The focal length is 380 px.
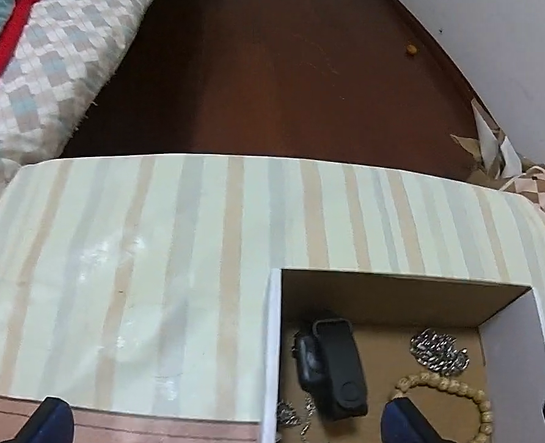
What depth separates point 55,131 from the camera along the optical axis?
0.379 meters

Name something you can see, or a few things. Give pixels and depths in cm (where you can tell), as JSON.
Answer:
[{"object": "wooden bead bracelet", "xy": [464, 408]}, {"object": "black watch", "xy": [333, 368], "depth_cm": 17.7}, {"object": "thin silver necklace", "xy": [302, 439]}, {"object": "striped cloth", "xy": [131, 274], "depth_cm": 25.3}, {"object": "open cardboard box", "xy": [519, 365], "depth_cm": 19.7}, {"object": "silver chain bracelet", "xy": [440, 350]}]

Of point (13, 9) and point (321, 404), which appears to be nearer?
point (321, 404)

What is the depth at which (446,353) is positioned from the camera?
0.236 meters

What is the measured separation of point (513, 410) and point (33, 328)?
1.121ft

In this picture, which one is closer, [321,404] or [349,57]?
[321,404]

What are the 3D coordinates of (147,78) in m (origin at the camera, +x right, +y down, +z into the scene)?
(-0.400, -0.498, 1.156)

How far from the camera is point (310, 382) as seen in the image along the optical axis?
20.9cm

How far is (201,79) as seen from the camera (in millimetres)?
1167

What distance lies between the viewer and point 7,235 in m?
0.263

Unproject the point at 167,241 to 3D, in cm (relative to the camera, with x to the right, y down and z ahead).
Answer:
(-7.8, 1.4, 27.2)

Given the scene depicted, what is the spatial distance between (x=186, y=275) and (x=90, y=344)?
0.083 meters

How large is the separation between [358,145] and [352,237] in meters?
0.801

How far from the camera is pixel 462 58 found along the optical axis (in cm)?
125.3

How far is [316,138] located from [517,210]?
0.744 m

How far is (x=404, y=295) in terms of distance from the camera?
0.211 meters

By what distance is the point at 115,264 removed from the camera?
0.840 ft

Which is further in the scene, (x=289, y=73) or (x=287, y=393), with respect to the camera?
(x=289, y=73)
